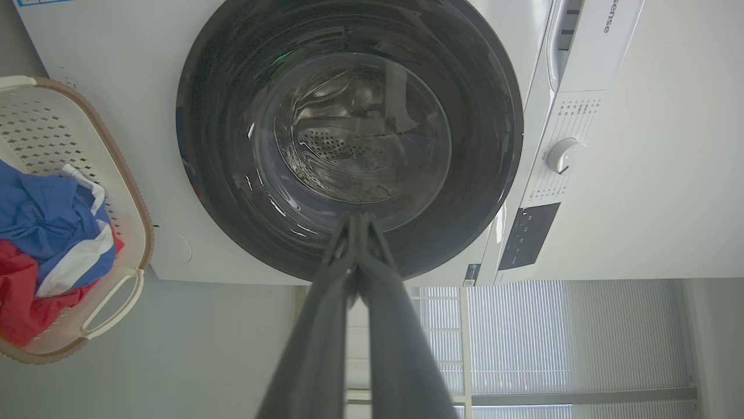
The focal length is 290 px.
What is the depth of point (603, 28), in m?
0.355
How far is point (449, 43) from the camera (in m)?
0.340
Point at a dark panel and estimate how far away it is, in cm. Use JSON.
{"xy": [528, 235], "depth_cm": 53.8}
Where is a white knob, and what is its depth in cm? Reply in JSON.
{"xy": [562, 155], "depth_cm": 43.4}
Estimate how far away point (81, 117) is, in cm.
35.0
